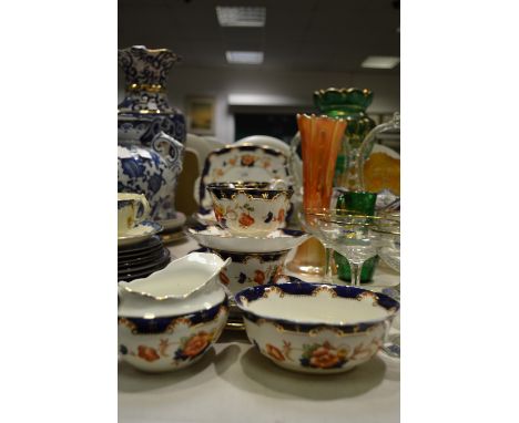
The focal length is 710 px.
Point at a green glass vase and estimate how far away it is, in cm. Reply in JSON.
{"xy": [354, 127], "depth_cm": 124.6}
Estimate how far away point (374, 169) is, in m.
1.245
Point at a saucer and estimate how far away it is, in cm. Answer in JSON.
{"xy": [246, 243], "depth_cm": 81.1}
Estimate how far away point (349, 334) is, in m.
0.650
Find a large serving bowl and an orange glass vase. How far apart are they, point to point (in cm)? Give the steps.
Large serving bowl: at (316, 325), depth ≈ 64.7 cm
Orange glass vase: at (316, 181), depth ≈ 104.4 cm
Gap in the image plane ≈ 15.3 cm
Depth gap = 104.4 − 64.7 = 39.7 cm
Total distance = √(gap in the image plane² + depth gap²) = √(15.3² + 39.7²) = 42.5 cm
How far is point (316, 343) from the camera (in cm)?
65.2
